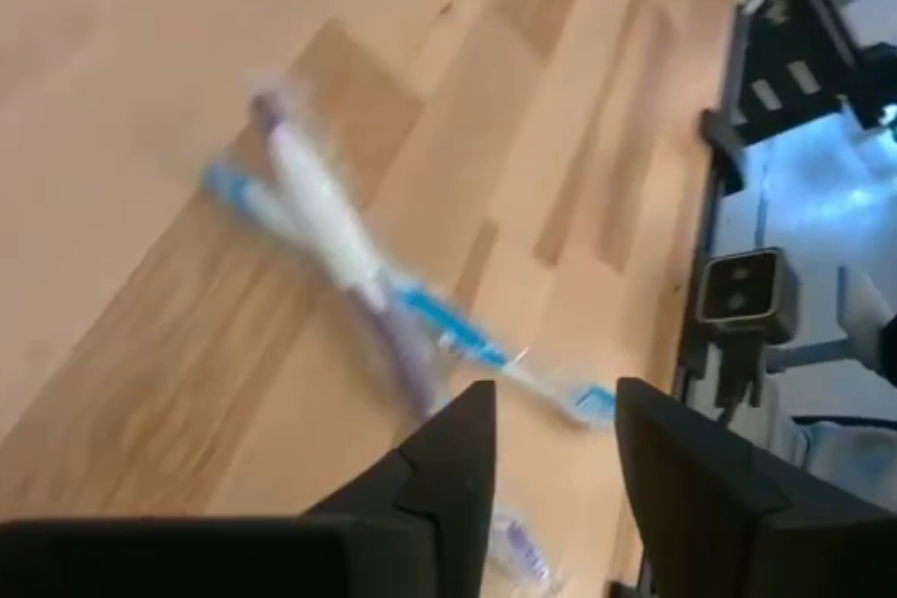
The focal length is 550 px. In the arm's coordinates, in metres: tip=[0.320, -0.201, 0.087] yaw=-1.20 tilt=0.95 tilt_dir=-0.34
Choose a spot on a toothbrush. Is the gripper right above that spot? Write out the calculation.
Toothbrush: at (585, 401)
Spot straight below the gripper: (350, 425)
Gap right in the image ~ 0.111 m
Gap up in the image ~ 0.017 m
Image right, in the arm's axes = (cos(yaw), sin(yaw)) = (cos(-1.20), sin(-1.20)) = (0.362, -0.932)
Image up, in the arm's axes = (-sin(yaw), cos(yaw)) = (0.932, 0.362)
Move = gap right * image right + gap up * image up = 0.111 * (0.362, -0.932) + 0.017 * (0.932, 0.362) = (0.056, -0.097) m
Goal = tip + move = (0.320, -0.201) + (0.056, -0.097) = (0.376, -0.298) m
Length of the move = sqrt(0.056**2 + (-0.097)**2) = 0.112 m
Lined up (within 0.02 m)? 0.112 >= 0.02, so no
